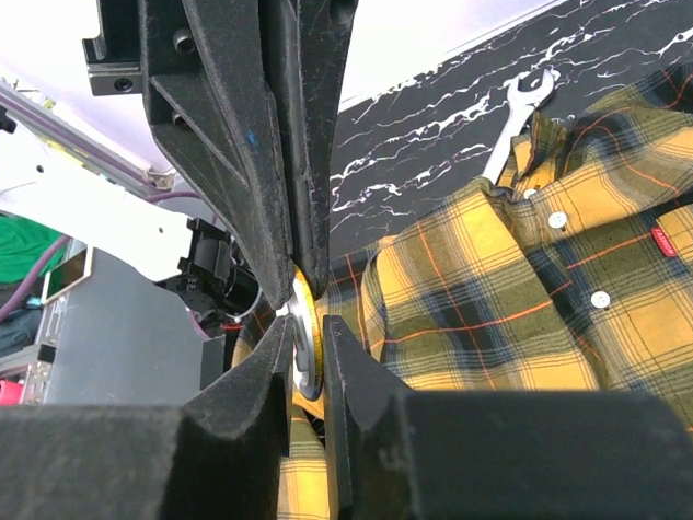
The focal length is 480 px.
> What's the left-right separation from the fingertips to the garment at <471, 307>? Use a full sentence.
The sideways correction needed to align the end effector with the garment at <471, 307> is 13.0 centimeters right.
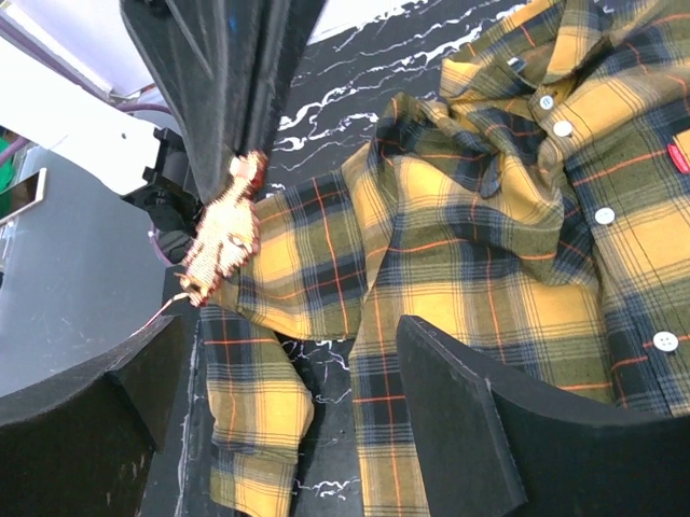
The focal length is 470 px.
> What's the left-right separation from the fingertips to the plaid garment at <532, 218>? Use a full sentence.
The sideways correction needed to align the end effector with the plaid garment at <532, 218> is 19.1 centimeters right.
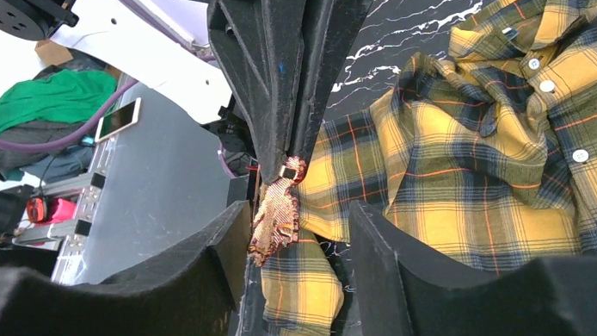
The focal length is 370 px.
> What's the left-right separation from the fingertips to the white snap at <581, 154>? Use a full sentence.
The sideways correction needed to align the end effector with the white snap at <581, 154> is 27.3 centimeters right.
